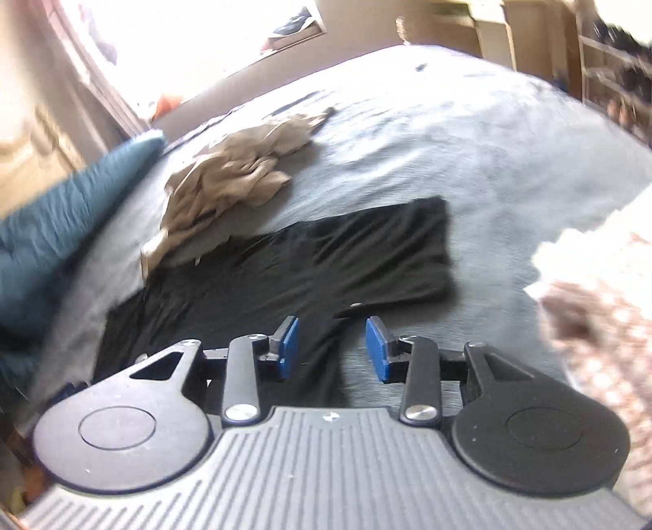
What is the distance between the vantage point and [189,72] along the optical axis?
1944 mm

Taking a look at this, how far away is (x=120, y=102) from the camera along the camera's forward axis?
1500mm

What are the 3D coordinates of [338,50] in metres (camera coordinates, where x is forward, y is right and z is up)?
(1.608, 0.047, 1.274)

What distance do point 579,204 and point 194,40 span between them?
2617 millimetres

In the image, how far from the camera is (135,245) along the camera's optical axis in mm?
664

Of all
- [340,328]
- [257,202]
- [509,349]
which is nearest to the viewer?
[509,349]

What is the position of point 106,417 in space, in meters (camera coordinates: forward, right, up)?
(0.046, -0.050, -0.037)

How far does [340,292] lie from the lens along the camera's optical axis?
0.312 metres

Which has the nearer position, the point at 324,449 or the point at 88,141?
the point at 324,449

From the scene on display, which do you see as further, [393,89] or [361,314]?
[393,89]

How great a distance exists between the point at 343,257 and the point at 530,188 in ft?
0.817

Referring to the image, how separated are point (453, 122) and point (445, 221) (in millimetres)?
259

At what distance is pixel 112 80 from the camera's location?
4.661ft

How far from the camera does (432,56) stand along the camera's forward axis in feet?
2.744

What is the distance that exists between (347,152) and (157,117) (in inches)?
75.58

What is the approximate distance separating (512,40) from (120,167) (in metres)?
1.778

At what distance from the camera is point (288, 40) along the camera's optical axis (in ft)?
5.410

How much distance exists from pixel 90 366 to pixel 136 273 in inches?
9.05

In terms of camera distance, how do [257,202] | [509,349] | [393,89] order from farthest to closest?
[393,89] > [257,202] > [509,349]

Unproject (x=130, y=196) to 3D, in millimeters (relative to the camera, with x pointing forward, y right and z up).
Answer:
(1042, -829, 231)

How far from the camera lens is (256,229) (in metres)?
0.473

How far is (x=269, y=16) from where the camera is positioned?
5.835 ft

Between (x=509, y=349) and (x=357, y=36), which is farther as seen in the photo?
(x=357, y=36)
